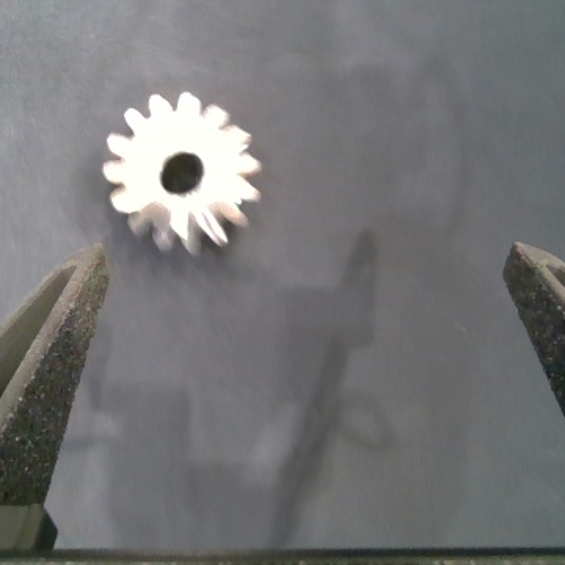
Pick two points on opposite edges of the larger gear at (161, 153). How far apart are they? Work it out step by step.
Physical size ~ 4.8 cm
Edge pixels: (124, 116), (229, 221)
Size in pixels = sqrt((229 - 124)**2 + (221 - 116)**2) = 148 px
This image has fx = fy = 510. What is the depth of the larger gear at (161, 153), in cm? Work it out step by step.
Distance = focal length * physical size / size in pixels = 510 * 4.8 / 148 = 16.5 cm
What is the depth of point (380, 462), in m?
0.24
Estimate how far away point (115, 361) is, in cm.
20.8
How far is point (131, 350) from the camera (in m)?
0.21
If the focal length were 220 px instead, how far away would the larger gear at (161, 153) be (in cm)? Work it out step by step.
Distance = focal length * physical size / size in pixels = 220 * 4.8 / 148 = 7.1 cm
